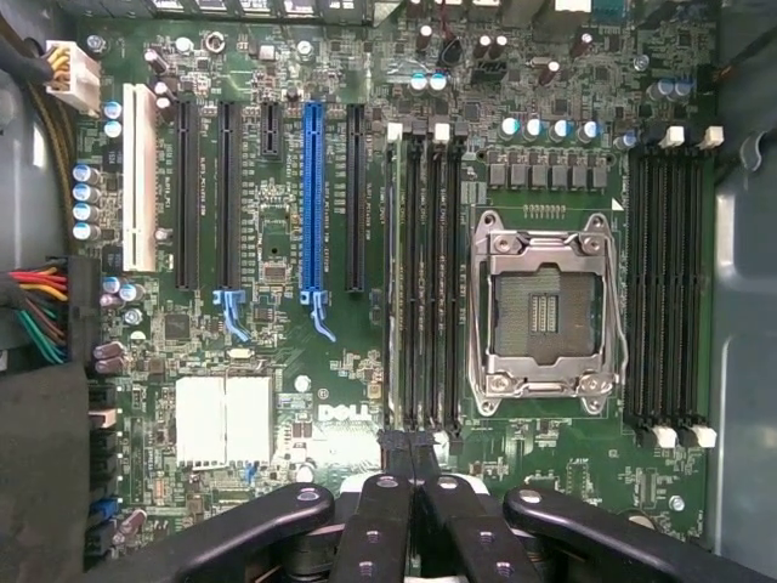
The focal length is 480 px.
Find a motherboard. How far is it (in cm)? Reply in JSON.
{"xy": [427, 219], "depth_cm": 23.7}
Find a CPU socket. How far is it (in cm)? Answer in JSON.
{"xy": [546, 330], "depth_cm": 24.1}
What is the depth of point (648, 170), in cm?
24.2
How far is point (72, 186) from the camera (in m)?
0.229
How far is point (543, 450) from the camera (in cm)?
24.5
